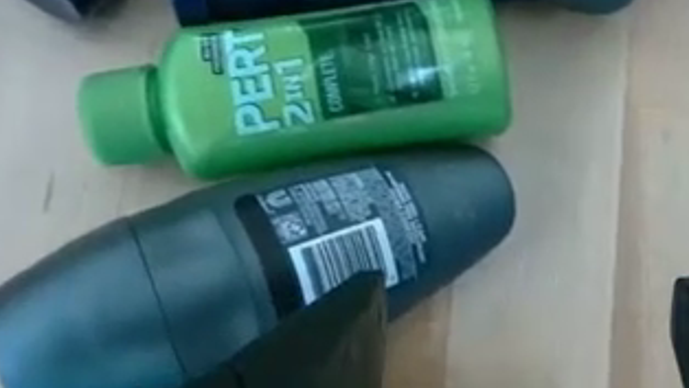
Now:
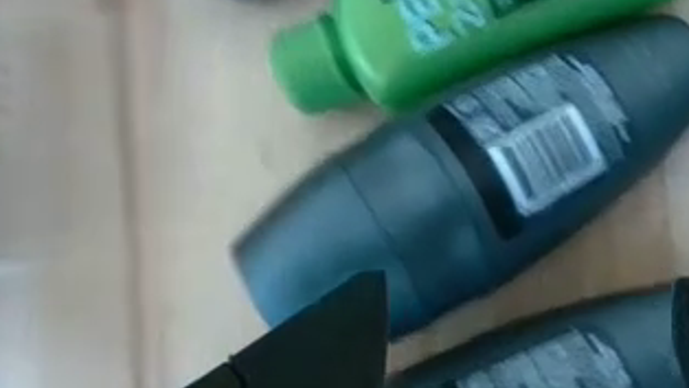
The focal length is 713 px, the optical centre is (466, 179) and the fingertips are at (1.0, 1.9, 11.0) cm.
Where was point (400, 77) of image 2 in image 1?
[215, 152]
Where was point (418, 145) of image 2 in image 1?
[217, 228]
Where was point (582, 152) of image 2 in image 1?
[379, 265]
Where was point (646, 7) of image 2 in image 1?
[465, 138]
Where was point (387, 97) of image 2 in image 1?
[196, 166]
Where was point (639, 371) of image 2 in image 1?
out of view
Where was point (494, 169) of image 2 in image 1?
[291, 268]
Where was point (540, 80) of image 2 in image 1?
[355, 189]
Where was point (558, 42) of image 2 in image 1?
[378, 154]
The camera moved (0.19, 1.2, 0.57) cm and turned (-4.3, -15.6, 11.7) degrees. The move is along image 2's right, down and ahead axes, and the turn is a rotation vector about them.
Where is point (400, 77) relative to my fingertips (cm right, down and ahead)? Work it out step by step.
Match in image 1: (215, 152)
Lens distortion: small
Without the rotation = (215, 152) rotated by (4.3, 15.6, -11.7) degrees = (412, 131)
Shift in y = 131 - 77 = 54 px
Pixels from centre = 131 - 179 = -48 px
Depth = (focal length * move down - pixels from centre * move ahead) / shift = (713 * 1.2 - (-48) * 0.57) / 54 = (855.6 - (-27.36)) / 54 = 882.96 / 54 = 16.4 cm
Right of the camera = (x - centre x) * depth / focal length = (400 - 466) * 16.4 / 713 = -1.5 cm
Down from the camera = (y - centre y) * depth / focal length = (77 - 179) * 16.4 / 713 = -2.3 cm
Offset = (right, down, depth) - fingertips = (-1.5, -2.3, 16.4) - (1.0, 1.9, 11.0) = (-2.5, -4.2, 5.4) cm
Is that point where the fingertips would close? no
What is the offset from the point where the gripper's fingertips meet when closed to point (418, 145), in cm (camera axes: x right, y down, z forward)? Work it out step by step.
Match in image 1: (217, 228)
Lens distortion: small
Without the rotation = (217, 228) rotated by (4.3, 15.6, -11.7) degrees = (429, 201)
Shift in y = 201 - 145 = 56 px
Pixels from centre = 201 - 179 = 22 px
Depth = (focal length * move down - pixels from centre * move ahead) / shift = (713 * 1.2 - 22 * 0.57) / 56 = (855.6 - 12.54) / 56 = 843.06 / 56 = 15.1 cm
Right of the camera = (x - centre x) * depth / focal length = (418 - 466) * 15.1 / 713 = -1.0 cm
Down from the camera = (y - centre y) * depth / focal length = (145 - 179) * 15.1 / 713 = -0.7 cm
Offset = (right, down, depth) - fingertips = (-1.0, -0.7, 15.1) - (1.0, 1.9, 11.0) = (-2.0, -2.6, 4.1) cm
Is that point where the fingertips would close? no
